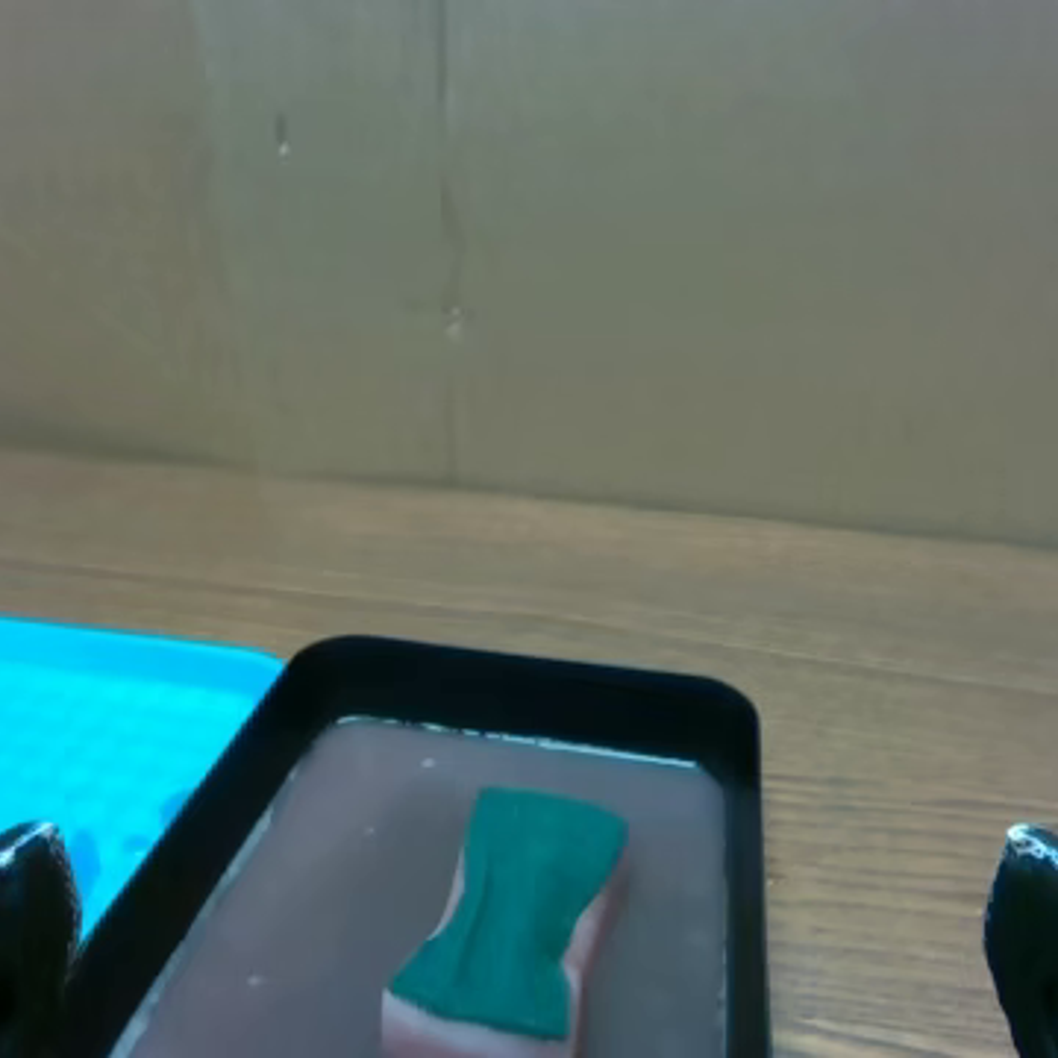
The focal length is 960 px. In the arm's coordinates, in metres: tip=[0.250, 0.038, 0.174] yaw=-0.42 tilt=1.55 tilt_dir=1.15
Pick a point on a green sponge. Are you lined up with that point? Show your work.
Green sponge: pixel (545, 841)
Spot straight below the gripper: below the image
Offset right in the image ≈ 0.008 m
Offset up in the image ≈ 0.167 m
Image right, in the arm's axes = (cos(yaw), sin(yaw)) = (cos(-0.42), sin(-0.42)) = (0.913, -0.408)
Image up, in the arm's axes = (-sin(yaw), cos(yaw)) = (0.408, 0.913)
Move = offset right · image right + offset up · image up = 0.008 · (0.913, -0.408) + 0.167 · (0.408, 0.913) = (0.075, 0.149) m
Goal = tip + move = (0.250, 0.038) + (0.075, 0.149) = (0.325, 0.187) m
Length of the move = √(0.075² + 0.149²) = 0.167 m
Lined up (within 0.02 m)? 0.167 ≥ 0.02, so no
